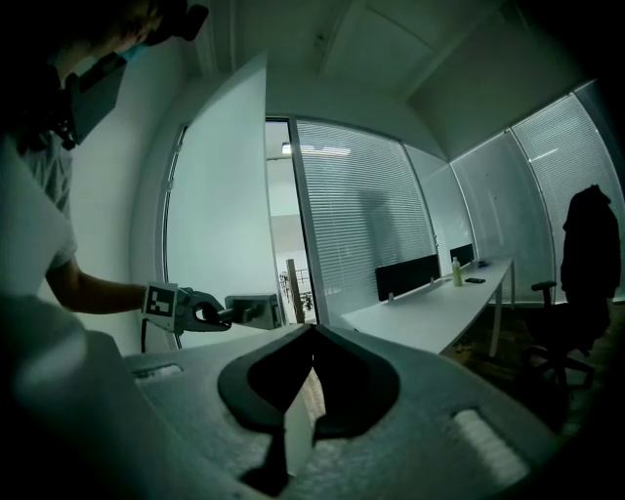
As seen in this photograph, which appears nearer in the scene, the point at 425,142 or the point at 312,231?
the point at 312,231

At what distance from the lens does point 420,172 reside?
133.9 cm

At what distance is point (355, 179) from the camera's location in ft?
3.544

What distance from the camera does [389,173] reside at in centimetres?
120.1

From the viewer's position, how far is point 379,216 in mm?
1087

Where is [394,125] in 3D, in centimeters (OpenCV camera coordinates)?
(98.8, -154.3, 136.9)

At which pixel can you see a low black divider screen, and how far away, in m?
(407, 274), 1.015 m

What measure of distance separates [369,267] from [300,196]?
2.220 ft

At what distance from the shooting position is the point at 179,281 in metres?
0.680

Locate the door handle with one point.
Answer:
(252, 310)

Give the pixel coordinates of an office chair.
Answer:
(561, 330)

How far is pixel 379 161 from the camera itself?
3.914 feet

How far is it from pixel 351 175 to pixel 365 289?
2.875ft

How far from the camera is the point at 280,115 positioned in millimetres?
984

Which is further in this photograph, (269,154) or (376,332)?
(269,154)

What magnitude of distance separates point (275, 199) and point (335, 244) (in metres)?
2.298

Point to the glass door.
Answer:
[221,210]

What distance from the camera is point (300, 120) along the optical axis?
40.74 inches

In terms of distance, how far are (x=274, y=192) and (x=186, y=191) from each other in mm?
2223

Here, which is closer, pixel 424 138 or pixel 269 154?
pixel 424 138

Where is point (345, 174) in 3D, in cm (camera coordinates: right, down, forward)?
(23.8, -58.5, 105.8)
